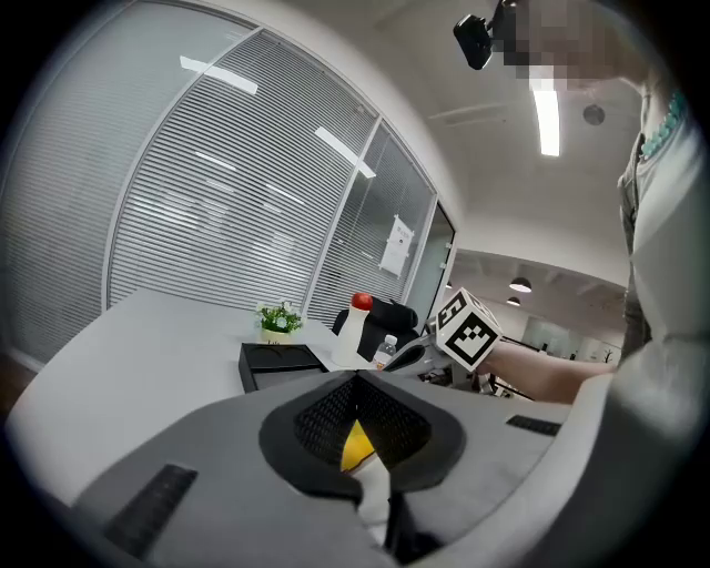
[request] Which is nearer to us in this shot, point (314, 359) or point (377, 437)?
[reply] point (377, 437)
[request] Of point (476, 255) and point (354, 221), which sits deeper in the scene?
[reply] point (476, 255)
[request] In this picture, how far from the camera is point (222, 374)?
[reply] 13.1 inches
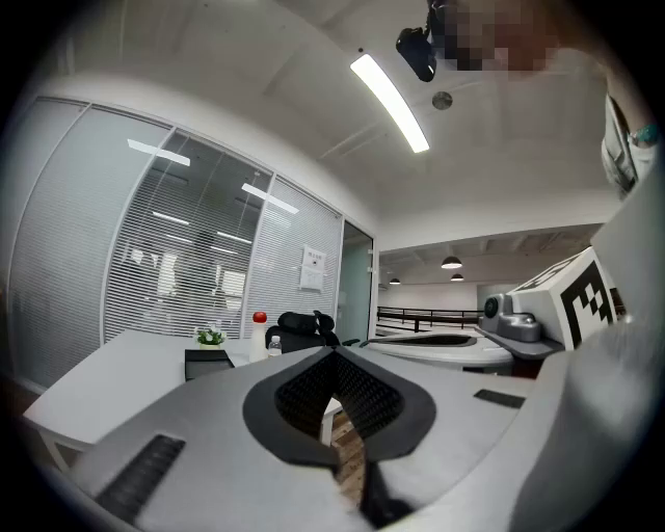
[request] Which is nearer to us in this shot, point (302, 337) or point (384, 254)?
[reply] point (302, 337)
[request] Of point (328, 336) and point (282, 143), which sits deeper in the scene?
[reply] point (282, 143)
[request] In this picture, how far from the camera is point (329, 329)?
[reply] 51.9 inches
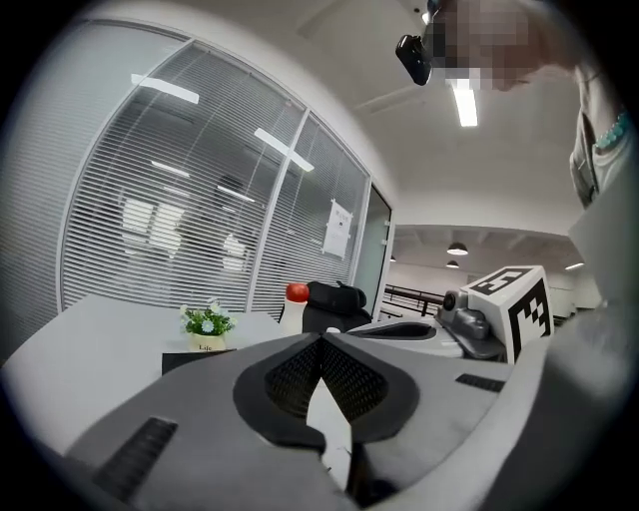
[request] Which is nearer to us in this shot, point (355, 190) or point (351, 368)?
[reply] point (351, 368)
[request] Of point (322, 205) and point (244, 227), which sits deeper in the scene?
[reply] point (322, 205)
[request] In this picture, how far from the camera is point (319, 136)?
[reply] 46.5 inches
